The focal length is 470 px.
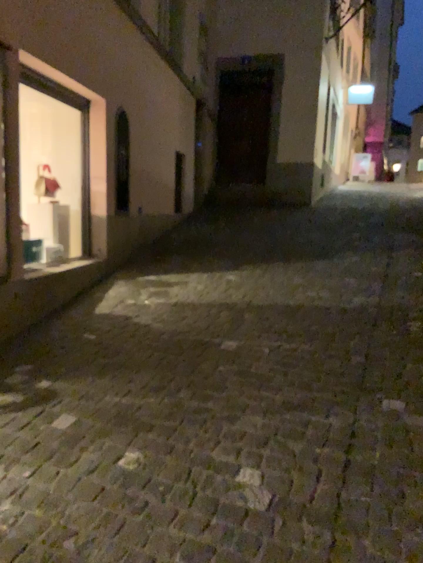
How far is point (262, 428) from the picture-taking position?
7.00ft

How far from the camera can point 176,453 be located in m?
1.96

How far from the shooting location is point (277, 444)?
2.03 metres

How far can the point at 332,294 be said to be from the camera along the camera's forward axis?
3975 mm

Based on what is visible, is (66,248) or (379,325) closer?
(379,325)

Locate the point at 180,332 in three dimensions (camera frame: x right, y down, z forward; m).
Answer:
(-0.20, 0.38, 3.20)

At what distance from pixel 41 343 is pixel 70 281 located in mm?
978

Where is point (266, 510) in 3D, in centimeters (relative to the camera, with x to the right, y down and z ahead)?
(20, 83, 167)

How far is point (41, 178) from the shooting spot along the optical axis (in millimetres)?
4375

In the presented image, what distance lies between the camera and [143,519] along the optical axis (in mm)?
1621

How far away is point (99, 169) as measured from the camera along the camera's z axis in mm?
4617

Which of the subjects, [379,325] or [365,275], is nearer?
[379,325]

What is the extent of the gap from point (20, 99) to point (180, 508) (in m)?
3.85

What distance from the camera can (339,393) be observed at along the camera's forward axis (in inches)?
95.8

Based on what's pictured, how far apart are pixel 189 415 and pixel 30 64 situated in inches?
105

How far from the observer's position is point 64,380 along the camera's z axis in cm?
252

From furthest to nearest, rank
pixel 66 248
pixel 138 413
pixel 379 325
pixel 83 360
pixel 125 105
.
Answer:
1. pixel 125 105
2. pixel 66 248
3. pixel 379 325
4. pixel 83 360
5. pixel 138 413

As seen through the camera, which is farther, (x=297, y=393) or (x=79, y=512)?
(x=297, y=393)

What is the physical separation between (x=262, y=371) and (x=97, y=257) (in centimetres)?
253

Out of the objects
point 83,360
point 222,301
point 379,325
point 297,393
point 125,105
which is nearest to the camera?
point 297,393

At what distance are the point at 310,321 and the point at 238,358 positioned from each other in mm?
813

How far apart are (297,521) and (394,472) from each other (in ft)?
1.57

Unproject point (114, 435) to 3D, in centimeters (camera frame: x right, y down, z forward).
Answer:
(-42, 70, 206)
